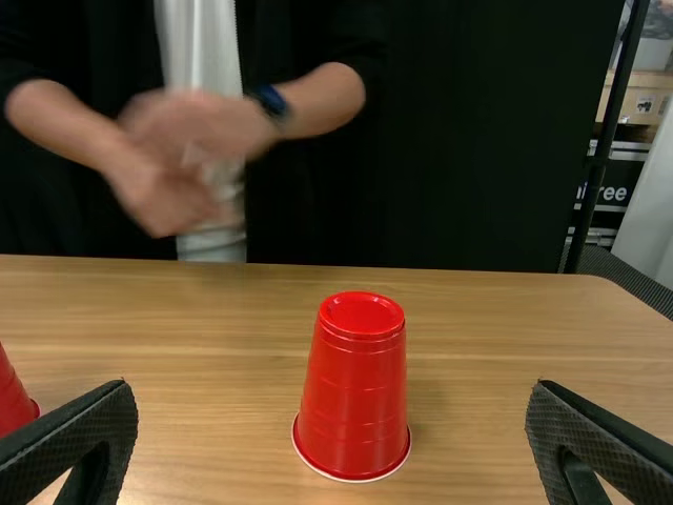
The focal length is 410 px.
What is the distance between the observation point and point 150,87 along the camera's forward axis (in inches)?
22.56

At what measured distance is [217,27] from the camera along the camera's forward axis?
0.540 m

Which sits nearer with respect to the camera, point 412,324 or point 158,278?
point 412,324

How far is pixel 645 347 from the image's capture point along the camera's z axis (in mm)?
464

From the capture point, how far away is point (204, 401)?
360 millimetres

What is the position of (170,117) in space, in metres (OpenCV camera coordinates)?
(-0.155, -0.134, 0.397)

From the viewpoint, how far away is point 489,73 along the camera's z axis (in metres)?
0.816

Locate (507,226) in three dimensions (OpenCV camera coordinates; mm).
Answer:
(423, -66, 970)

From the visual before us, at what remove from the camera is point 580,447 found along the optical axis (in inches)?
2.94

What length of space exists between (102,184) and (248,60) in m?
0.302

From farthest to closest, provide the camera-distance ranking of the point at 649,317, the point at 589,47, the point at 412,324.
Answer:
the point at 589,47 > the point at 649,317 > the point at 412,324

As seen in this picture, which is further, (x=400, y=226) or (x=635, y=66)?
(x=635, y=66)

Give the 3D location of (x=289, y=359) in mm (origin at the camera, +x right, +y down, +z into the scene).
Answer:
(-41, 108, 421)

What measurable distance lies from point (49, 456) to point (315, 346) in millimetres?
230

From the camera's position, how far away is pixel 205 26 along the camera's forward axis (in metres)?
0.535

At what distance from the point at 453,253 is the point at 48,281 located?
801 mm

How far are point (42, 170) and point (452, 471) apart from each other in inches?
28.36

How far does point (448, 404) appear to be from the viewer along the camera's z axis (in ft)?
1.209

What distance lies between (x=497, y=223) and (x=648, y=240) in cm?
132.2

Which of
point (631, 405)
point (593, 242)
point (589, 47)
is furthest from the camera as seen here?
point (593, 242)

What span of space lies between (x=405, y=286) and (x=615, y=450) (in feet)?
1.711

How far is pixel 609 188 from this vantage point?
6.081ft
